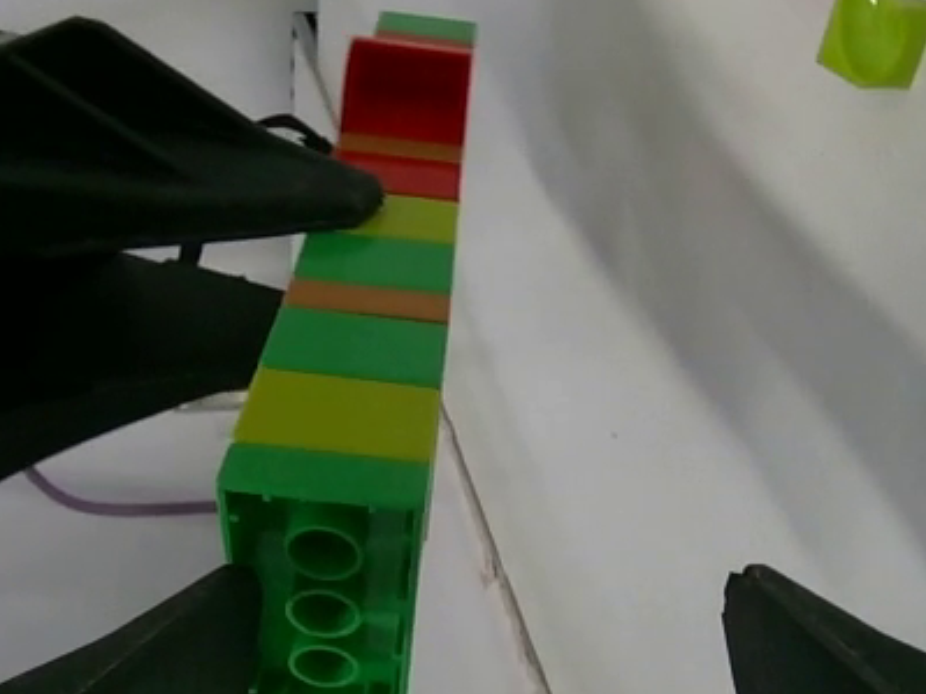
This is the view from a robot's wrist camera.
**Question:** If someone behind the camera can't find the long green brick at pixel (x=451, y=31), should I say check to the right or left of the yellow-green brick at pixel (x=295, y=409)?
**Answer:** right

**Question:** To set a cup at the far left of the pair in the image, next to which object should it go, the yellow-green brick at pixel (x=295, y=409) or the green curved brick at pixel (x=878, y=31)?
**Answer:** the yellow-green brick

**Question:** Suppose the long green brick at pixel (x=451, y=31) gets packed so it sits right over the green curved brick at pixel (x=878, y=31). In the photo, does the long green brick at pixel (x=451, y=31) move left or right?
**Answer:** right

